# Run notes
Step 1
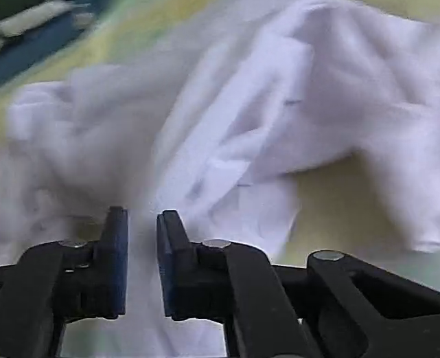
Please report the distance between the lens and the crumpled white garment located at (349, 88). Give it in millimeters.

I'd estimate 260 mm.

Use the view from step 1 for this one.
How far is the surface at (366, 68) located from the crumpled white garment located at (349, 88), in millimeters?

It comes to 14 mm.

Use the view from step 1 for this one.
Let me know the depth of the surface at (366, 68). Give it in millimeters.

257 mm from the camera.

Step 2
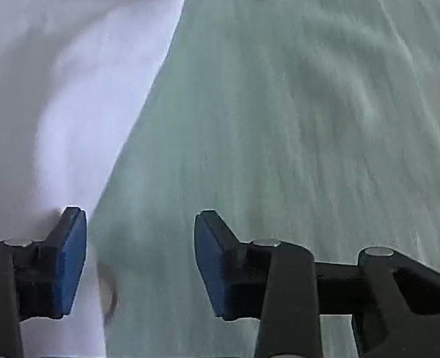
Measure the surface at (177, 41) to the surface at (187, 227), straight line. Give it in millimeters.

I'd say 96 mm.

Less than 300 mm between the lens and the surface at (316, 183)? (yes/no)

yes

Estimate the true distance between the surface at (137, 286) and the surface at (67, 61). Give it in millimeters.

~115 mm

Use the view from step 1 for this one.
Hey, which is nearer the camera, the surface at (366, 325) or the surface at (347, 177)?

Pretty sure it's the surface at (366, 325).

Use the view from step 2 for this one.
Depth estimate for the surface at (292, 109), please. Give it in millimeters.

About 206 mm.

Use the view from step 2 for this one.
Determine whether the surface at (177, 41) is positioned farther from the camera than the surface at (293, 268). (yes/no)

yes

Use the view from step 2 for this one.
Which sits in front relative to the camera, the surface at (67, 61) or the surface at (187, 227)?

The surface at (187, 227).

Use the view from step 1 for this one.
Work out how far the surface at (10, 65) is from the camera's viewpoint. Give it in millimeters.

It's roughly 606 mm from the lens.

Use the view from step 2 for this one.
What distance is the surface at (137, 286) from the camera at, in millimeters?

Looks like 175 mm.

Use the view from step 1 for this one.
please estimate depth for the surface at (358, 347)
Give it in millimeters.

It's 72 mm away.

